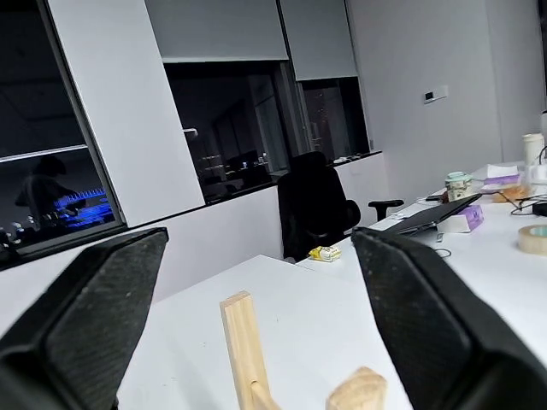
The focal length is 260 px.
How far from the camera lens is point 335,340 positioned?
512 mm

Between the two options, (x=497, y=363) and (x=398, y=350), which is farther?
(x=398, y=350)

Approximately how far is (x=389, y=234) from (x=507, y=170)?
144.0 centimetres

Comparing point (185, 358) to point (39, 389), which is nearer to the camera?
point (39, 389)

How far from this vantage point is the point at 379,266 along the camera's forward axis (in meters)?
0.081

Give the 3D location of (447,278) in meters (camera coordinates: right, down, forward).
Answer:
(0.043, 0.014, 0.061)

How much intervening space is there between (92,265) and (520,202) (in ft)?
4.169

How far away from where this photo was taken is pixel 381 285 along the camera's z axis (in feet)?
0.261

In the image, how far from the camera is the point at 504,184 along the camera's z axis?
1012mm

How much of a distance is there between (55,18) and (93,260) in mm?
1761

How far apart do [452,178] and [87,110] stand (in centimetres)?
165.9

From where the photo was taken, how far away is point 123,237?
0.079 metres

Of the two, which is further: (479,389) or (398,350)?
(398,350)

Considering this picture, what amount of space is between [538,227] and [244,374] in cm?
81.3

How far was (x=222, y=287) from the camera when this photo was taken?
2.877ft

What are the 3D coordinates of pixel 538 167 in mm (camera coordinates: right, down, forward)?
(1086, -207, 1020)

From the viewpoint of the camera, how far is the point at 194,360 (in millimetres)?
554

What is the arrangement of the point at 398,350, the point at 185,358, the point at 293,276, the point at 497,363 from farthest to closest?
1. the point at 293,276
2. the point at 185,358
3. the point at 398,350
4. the point at 497,363

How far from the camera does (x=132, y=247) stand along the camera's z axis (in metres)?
0.078

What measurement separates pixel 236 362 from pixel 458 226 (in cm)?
86.3

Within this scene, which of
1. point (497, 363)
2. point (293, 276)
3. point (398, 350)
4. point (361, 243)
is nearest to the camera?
point (497, 363)

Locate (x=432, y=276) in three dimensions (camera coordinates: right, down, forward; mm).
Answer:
(40, 13, 62)

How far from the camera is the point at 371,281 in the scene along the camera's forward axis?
8.7 cm
